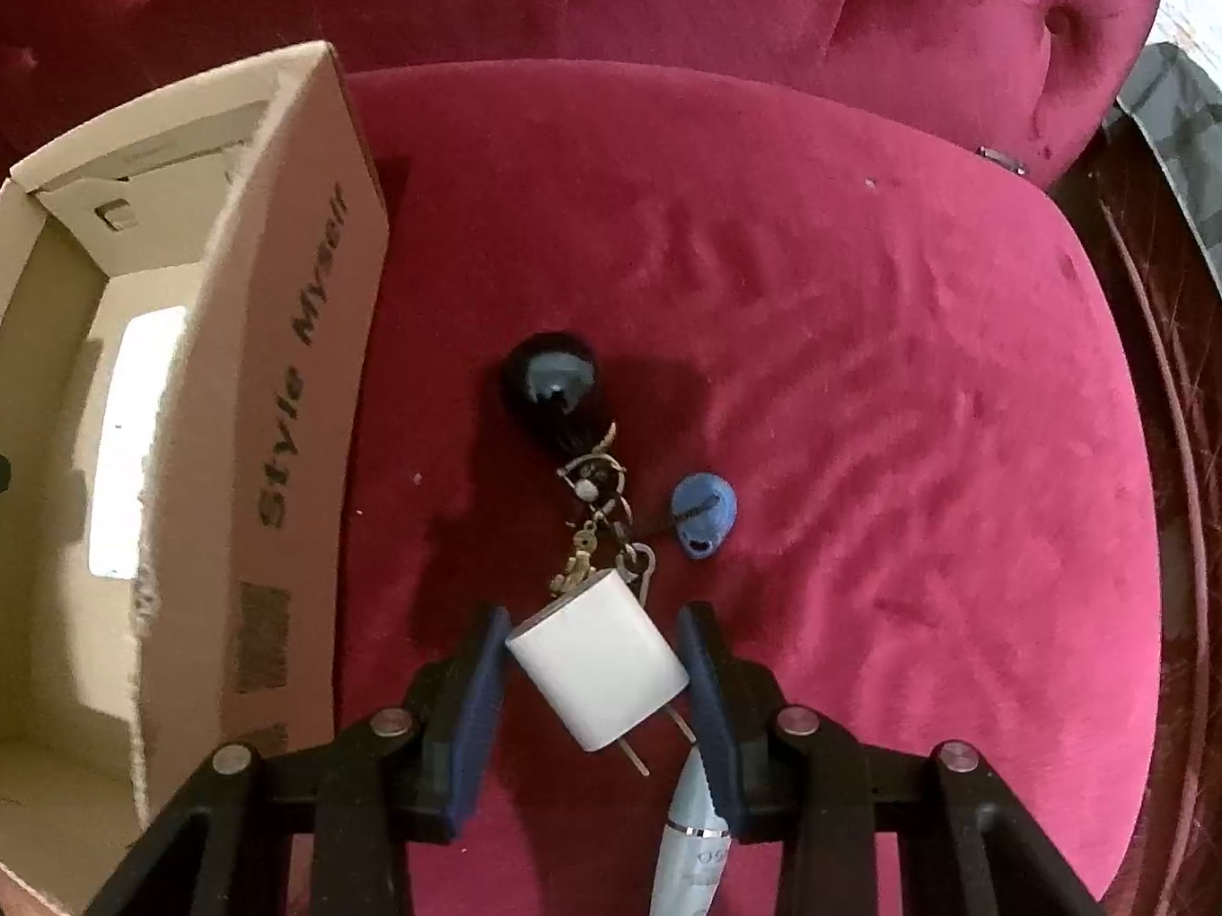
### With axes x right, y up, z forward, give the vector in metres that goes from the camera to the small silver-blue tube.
0.033, -0.141, 0.166

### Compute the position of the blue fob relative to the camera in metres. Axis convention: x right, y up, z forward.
0.041, -0.017, 0.212

